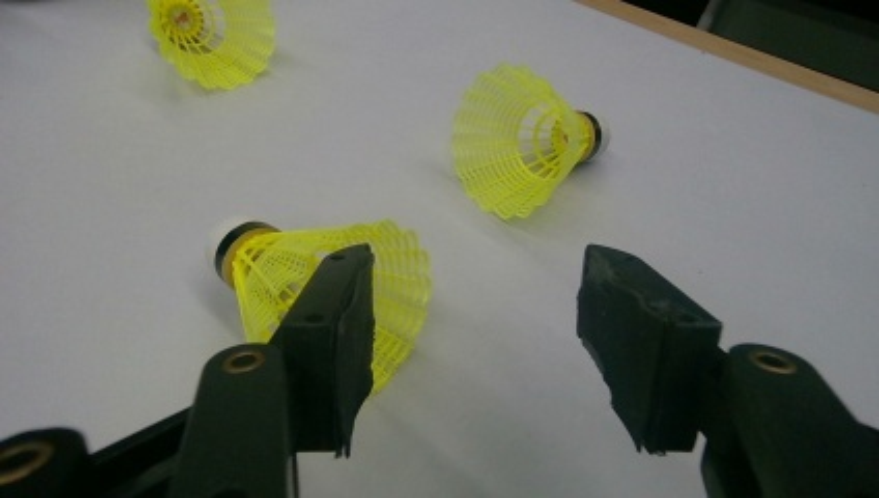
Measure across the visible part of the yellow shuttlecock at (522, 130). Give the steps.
Real size: about 6.2 cm
Opposite edges: (465, 188), (557, 96)
Apparent size = sqrt((557 - 465)^2 + (188 - 96)^2) = 130 px
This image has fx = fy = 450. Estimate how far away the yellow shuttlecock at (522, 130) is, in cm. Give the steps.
Depth = focal length * real size / apparent size = 450 * 6.2 / 130 = 21.5 cm
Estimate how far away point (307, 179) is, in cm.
21.5
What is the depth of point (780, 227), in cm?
22.4
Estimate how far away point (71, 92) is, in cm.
24.1
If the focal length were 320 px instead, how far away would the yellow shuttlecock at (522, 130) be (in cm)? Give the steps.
Depth = focal length * real size / apparent size = 320 * 6.2 / 130 = 15.3 cm
